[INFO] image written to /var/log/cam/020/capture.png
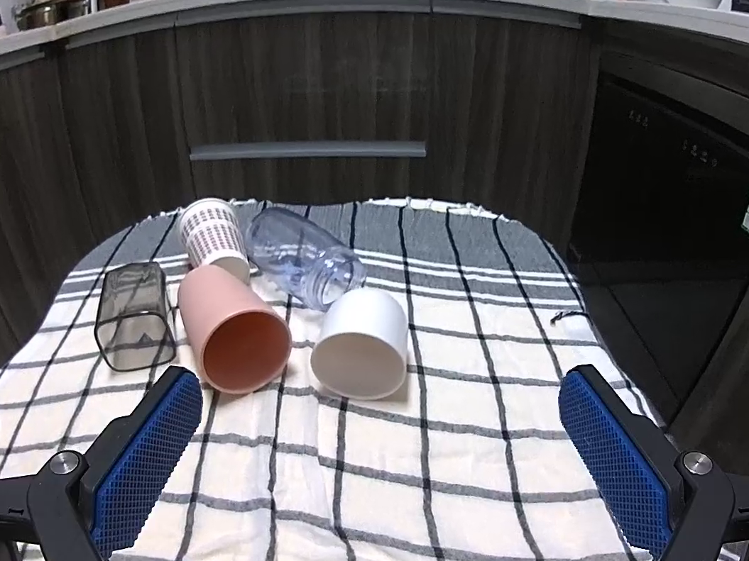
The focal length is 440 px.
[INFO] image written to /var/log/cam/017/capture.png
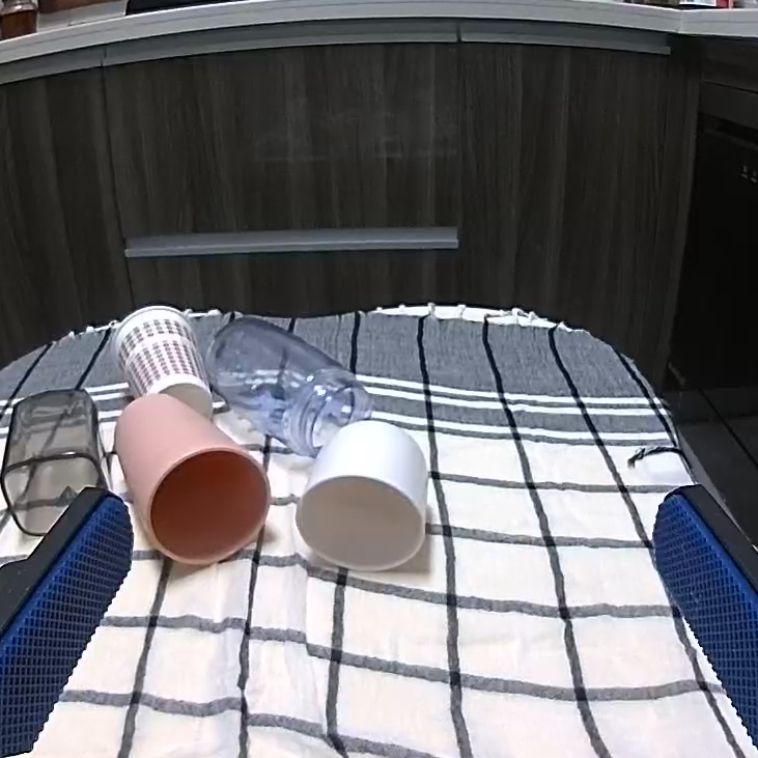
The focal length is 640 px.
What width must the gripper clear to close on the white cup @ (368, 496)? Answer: 6.4 centimetres
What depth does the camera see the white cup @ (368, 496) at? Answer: 31.4 centimetres
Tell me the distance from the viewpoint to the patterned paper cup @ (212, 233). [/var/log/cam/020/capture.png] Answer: 42.5 centimetres
